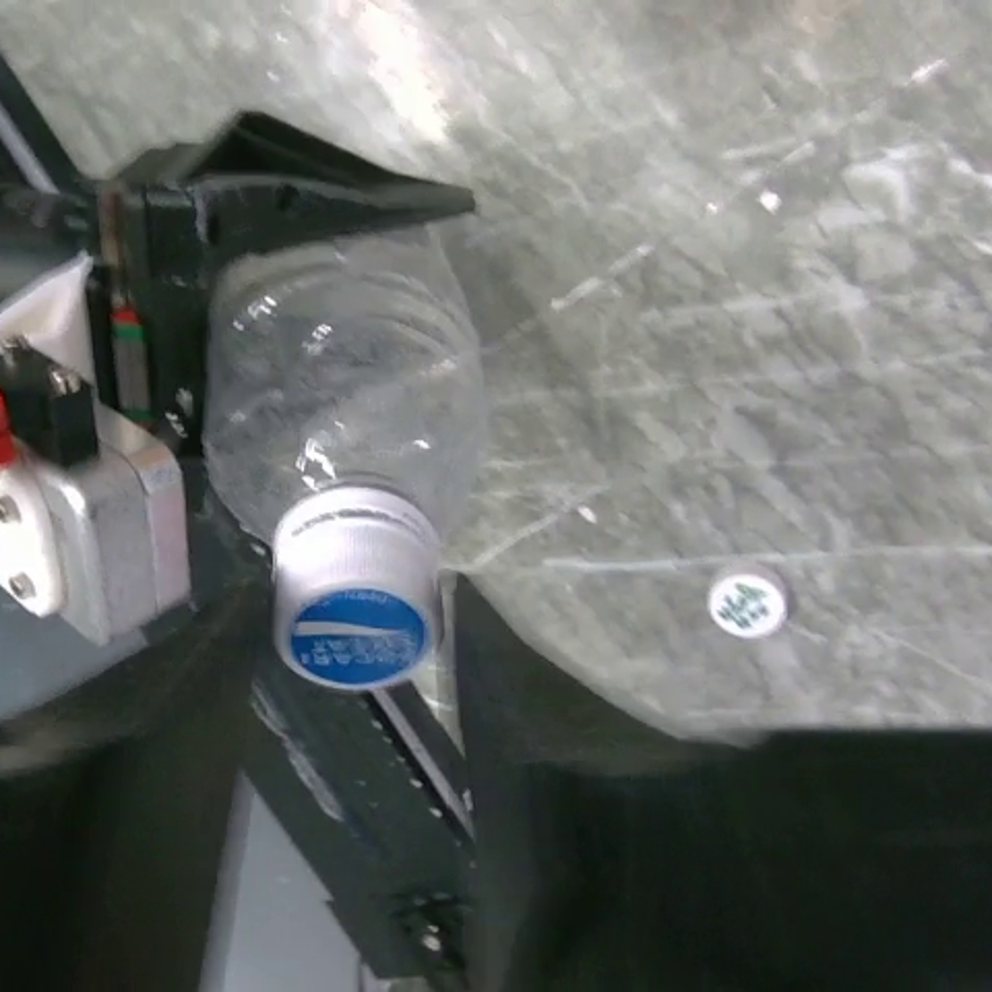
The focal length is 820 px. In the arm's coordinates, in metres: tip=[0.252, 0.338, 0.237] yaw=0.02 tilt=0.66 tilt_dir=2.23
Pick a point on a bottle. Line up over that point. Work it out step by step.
Bottle: at (346, 412)
Spot straight below the gripper: (352, 592)
Offset right in the image ≈ -0.018 m
Offset up in the image ≈ 0.023 m
Image right, in the arm's axes = (cos(yaw), sin(yaw)) = (cos(0.02), sin(0.02)) = (1.000, 0.020)
Image up, in the arm's axes = (-sin(yaw), cos(yaw)) = (-0.020, 1.000)
Move = offset right · image right + offset up · image up = -0.018 · (1.000, 0.020) + 0.023 · (-0.020, 1.000) = (-0.018, 0.023) m
New position = tip + move = (0.252, 0.338) + (-0.018, 0.023) = (0.234, 0.361) m
Length of the move = √((-0.018)² + 0.023²) = 0.029 m
Already lined up (within 0.02 m)? 0.029 ≥ 0.02, so no
